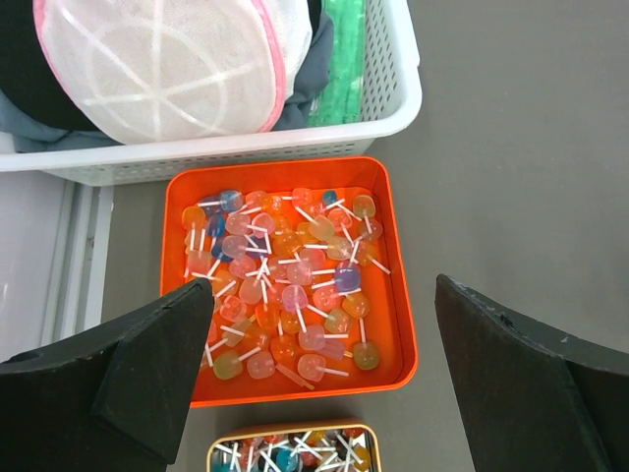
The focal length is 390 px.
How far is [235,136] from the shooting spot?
0.278 meters

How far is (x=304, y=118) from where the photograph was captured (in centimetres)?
34.8

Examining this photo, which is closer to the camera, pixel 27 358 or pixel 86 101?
pixel 27 358

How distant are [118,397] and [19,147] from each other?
12.56 inches

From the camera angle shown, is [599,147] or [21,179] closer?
[21,179]

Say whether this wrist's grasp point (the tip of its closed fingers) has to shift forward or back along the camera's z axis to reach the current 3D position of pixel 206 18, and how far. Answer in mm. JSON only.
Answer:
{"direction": "forward", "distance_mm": 69}

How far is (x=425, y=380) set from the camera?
317 millimetres

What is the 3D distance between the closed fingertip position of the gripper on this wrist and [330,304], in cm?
18.4

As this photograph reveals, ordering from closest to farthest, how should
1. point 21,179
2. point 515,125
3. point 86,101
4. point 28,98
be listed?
point 86,101
point 28,98
point 21,179
point 515,125

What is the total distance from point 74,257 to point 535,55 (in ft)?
1.782

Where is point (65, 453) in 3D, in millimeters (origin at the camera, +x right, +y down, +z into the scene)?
(-47, 40, 70)

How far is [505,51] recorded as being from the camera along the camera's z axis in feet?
1.444

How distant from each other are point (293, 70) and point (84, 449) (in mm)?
260

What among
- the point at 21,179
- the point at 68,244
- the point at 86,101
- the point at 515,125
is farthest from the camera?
the point at 515,125

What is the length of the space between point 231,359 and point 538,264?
0.286 meters

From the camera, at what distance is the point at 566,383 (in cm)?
6.8

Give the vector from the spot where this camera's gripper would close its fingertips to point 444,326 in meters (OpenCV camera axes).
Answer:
(0.044, 0.013, -0.012)

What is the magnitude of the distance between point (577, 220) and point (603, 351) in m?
0.348

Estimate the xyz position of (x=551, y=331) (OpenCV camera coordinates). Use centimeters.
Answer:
(5.5, 2.3, 9.0)

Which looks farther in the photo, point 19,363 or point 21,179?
point 21,179

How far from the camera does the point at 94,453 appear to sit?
0.250 ft

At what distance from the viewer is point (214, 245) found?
0.345m

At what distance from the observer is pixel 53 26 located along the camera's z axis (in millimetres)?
229

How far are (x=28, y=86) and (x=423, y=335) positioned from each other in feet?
1.228

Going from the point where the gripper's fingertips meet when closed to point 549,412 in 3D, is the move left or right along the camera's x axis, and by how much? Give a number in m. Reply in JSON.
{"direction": "right", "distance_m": 0.043}

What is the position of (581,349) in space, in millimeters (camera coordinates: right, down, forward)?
(53, 23, 77)

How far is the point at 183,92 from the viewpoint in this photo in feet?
0.827
